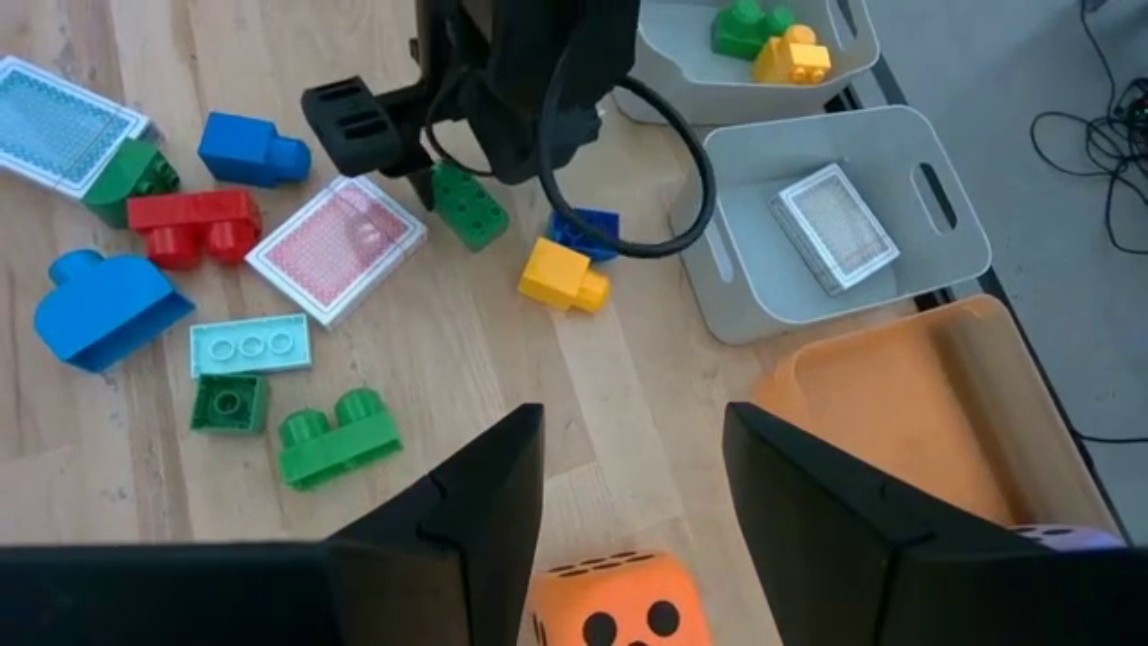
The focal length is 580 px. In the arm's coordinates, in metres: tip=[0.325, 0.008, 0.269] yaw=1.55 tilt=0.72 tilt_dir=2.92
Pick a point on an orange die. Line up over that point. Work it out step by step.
Orange die: pixel (619, 600)
Where the gripper would land: (519, 502)
Gap right in the picture ≈ 0.044 m
Gap up in the picture ≈ -0.048 m
Picture right, in the arm's axes = (cos(yaw), sin(yaw)) = (cos(1.55), sin(1.55)) = (0.021, 1.000)
Picture up, in the arm's axes = (-sin(yaw), cos(yaw)) = (-1.000, 0.021)
Move = gap right · picture right + gap up · picture up = 0.044 · (0.021, 1.000) + (-0.048) · (-1.000, 0.021) = (0.049, 0.043) m
Target = tip + move = (0.325, 0.008) + (0.049, 0.043) = (0.374, 0.051) m
Length of the move = √(0.049² + 0.043²) = 0.065 m
Lined up to begin with (within 0.02 m)? 0.065 ≥ 0.02, so no
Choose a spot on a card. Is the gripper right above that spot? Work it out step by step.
Card: pixel (65, 128)
Where the gripper would land: (519, 502)
Gap right in the picture ≈ -0.289 m
Gap up in the picture ≈ 0.214 m
Picture right, in the arm's axes = (cos(yaw), sin(yaw)) = (cos(1.55), sin(1.55)) = (0.021, 1.000)
Picture up, in the arm's axes = (-sin(yaw), cos(yaw)) = (-1.000, 0.021)
Move = gap right · picture right + gap up · picture up = -0.289 · (0.021, 1.000) + 0.214 · (-1.000, 0.021) = (-0.220, -0.285) m
Target = tip + move = (0.325, 0.008) + (-0.220, -0.285) = (0.105, -0.277) m
Length of the move = √((-0.220)² + (-0.285)²) = 0.360 m
Lined up (within 0.02 m)? 0.360 ≥ 0.02, so no
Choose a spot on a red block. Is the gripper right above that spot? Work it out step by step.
Red block: pixel (185, 221)
Where the gripper would land: (519, 502)
Gap right in the picture ≈ -0.205 m
Gap up in the picture ≈ 0.154 m
Picture right, in the arm's axes = (cos(yaw), sin(yaw)) = (cos(1.55), sin(1.55)) = (0.021, 1.000)
Picture up, in the arm's axes = (-sin(yaw), cos(yaw)) = (-1.000, 0.021)
Move = gap right · picture right + gap up · picture up = -0.205 · (0.021, 1.000) + 0.154 · (-1.000, 0.021) = (-0.158, -0.202) m
Target = tip + move = (0.325, 0.008) + (-0.158, -0.202) = (0.167, -0.194) m
Length of the move = √((-0.158)² + (-0.202)²) = 0.256 m
Lined up (within 0.02 m)? 0.256 ≥ 0.02, so no
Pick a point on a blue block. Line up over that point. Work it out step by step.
Blue block: pixel (113, 304)
Where the gripper would land: (519, 502)
Gap right in the picture ≈ -0.229 m
Gap up in the picture ≈ 0.099 m
Picture right, in the arm's axes = (cos(yaw), sin(yaw)) = (cos(1.55), sin(1.55)) = (0.021, 1.000)
Picture up, in the arm's axes = (-sin(yaw), cos(yaw)) = (-1.000, 0.021)
Move = gap right · picture right + gap up · picture up = -0.229 · (0.021, 1.000) + 0.099 · (-1.000, 0.021) = (-0.104, -0.227) m
Target = tip + move = (0.325, 0.008) + (-0.104, -0.227) = (0.221, -0.219) m
Length of the move = √((-0.104)² + (-0.227)²) = 0.250 m
Lined up to begin with (within 0.02 m)? 0.250 ≥ 0.02, so no
